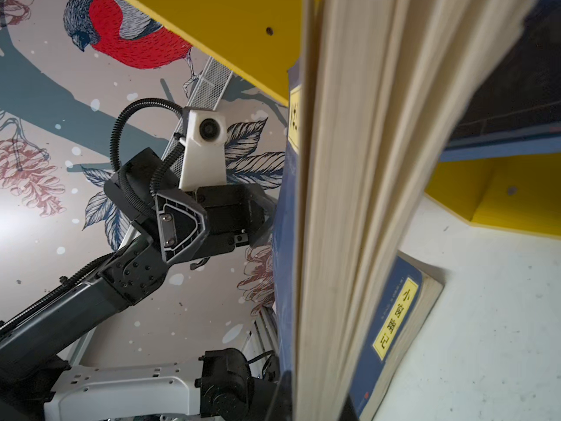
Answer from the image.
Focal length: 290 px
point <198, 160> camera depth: 12.5 in
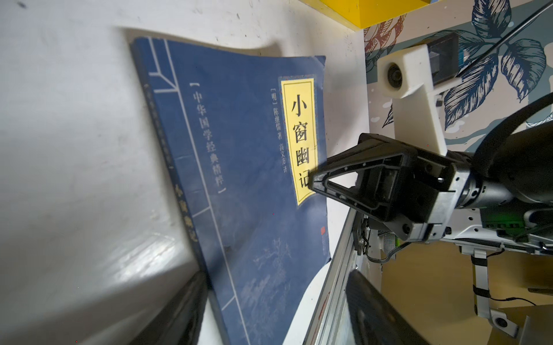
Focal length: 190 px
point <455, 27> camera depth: 19.4 in
